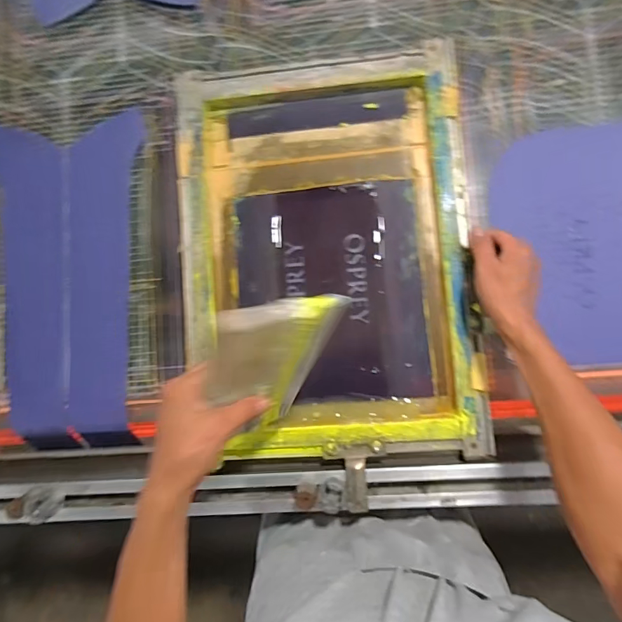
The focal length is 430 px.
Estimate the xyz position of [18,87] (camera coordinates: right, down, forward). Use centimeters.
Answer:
(-45.4, -34.8, 67.9)

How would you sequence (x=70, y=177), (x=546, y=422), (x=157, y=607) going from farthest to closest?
(x=70, y=177)
(x=546, y=422)
(x=157, y=607)

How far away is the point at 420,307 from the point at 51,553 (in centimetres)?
137.6

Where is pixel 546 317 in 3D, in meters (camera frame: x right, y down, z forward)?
(0.329, 0.009, 0.588)

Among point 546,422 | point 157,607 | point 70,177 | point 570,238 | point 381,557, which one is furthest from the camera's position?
point 70,177

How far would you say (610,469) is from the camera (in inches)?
14.19

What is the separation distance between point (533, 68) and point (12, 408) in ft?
2.843

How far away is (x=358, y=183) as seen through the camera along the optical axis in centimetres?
60.1

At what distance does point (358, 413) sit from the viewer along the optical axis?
57.6cm

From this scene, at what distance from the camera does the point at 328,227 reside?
0.601m

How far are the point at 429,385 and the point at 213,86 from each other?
0.511 meters

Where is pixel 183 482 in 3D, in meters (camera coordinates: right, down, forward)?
(-0.105, 0.143, 0.367)

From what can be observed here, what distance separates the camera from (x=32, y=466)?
64.1cm

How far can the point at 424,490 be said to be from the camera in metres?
0.567

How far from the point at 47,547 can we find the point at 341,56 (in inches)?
59.45

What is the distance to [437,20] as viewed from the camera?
59.2 centimetres

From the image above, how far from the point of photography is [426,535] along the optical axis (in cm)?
54.5

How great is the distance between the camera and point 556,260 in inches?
22.55

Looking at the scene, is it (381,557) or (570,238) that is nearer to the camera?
(381,557)

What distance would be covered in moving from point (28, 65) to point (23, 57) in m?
0.015

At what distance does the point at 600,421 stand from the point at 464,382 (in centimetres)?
17.5

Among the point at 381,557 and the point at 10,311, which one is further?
the point at 10,311
